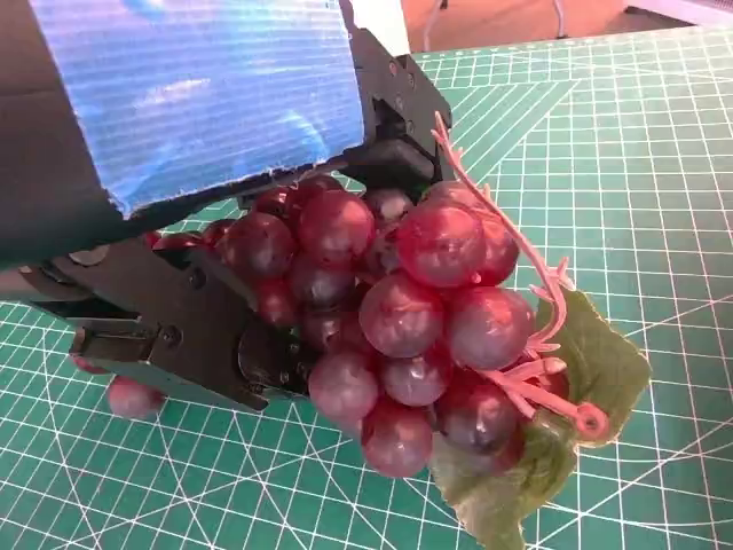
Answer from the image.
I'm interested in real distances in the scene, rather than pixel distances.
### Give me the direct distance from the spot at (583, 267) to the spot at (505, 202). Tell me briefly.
Straight line: 4.0 cm.

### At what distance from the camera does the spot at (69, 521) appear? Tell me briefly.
Around 13.3 cm.

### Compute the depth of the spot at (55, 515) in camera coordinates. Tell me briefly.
Roughly 13.5 cm.

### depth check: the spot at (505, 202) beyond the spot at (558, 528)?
Yes

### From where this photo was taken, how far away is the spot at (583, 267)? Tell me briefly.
14.7 cm from the camera.

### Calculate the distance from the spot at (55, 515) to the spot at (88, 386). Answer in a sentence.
That's roughly 4.3 cm.

